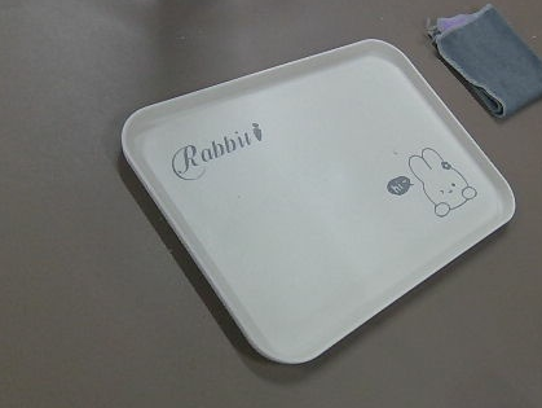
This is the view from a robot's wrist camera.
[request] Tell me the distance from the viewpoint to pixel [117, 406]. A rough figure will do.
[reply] 0.36 m
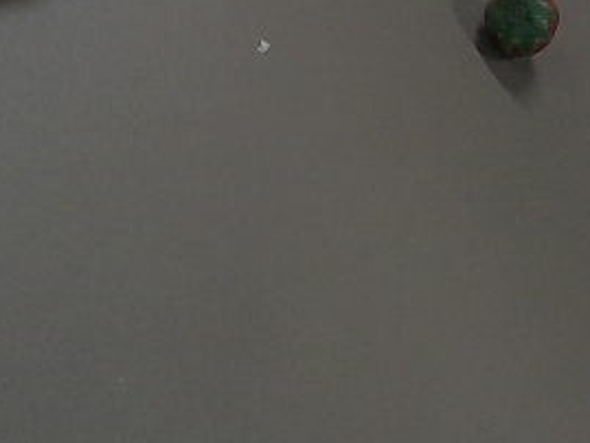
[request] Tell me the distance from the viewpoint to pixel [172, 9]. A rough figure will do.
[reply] 0.37 m
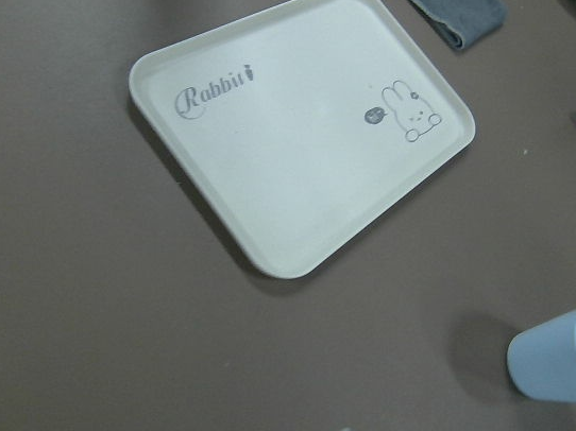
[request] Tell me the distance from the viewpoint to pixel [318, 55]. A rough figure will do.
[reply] 0.49 m
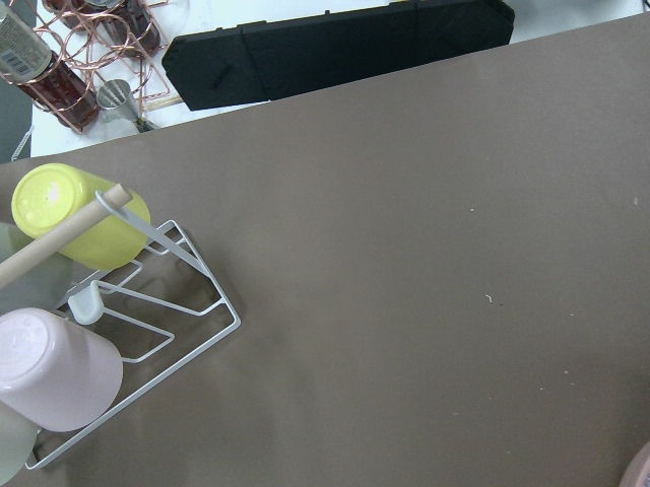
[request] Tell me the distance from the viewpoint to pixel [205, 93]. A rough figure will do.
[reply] 0.59 m
